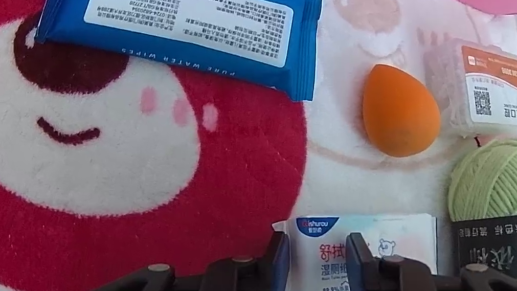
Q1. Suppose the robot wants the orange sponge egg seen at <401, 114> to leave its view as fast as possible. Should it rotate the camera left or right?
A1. Left

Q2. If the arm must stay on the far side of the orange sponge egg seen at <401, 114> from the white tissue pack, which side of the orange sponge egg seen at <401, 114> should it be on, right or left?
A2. Right

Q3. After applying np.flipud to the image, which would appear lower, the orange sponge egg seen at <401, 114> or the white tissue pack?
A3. The orange sponge egg

